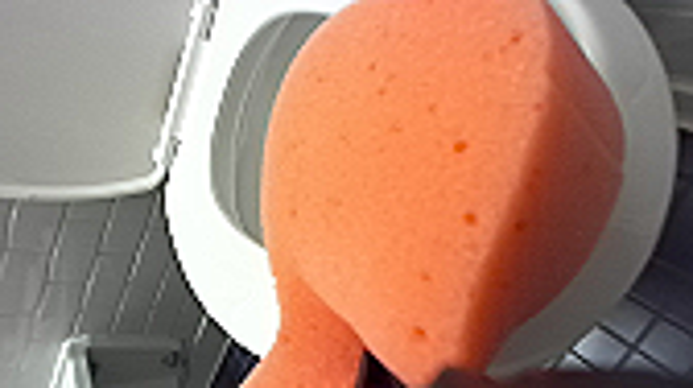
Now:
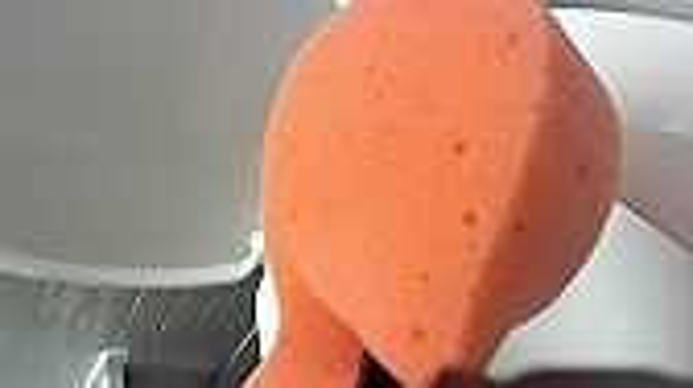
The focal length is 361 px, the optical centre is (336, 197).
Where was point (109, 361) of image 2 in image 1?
[71, 348]
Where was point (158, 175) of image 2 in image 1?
[66, 107]
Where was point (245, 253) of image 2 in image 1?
[151, 167]
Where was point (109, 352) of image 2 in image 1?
[70, 341]
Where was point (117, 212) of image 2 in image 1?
[36, 140]
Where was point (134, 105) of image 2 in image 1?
[35, 51]
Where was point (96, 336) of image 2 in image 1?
[54, 326]
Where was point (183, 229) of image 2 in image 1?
[96, 151]
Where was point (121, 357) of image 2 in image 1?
[83, 343]
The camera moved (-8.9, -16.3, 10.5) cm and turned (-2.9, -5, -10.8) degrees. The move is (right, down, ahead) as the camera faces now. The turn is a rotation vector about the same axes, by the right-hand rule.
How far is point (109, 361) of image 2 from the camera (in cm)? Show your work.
Match in image 1: (71, 348)
Lens distortion: small
With the camera's turn undone = (71, 348) rotated by (2.9, 5, 10.8) degrees = (100, 274)
Disparity in y = 274 − 361 = -87 px
Pixels from centre = 274 − 197 = 77 px
Depth = (focal length × move down − pixels from centre × move ahead) / disparity = (361 × (-16.3) − 77 × 10.5) / (-87) = (-5884.3 − 808.5) / (-87) = -6692.8 / (-87) = 76.9 cm
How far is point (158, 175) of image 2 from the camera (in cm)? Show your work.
Match in image 1: (66, 107)
Lens distortion: small
With the camera's turn undone = (66, 107) rotated by (2.9, 5, 10.8) degrees = (130, 49)
Disparity in y = 49 − 175 = -126 px
Pixels from centre = 49 − 197 = -148 px
Depth = (focal length × move down − pixels from centre × move ahead) / disparity = (361 × (-16.3) − (-148) × 10.5) / (-126) = (-5884.3 − (-1554)) / (-126) = -4330.3 / (-126) = 34.4 cm
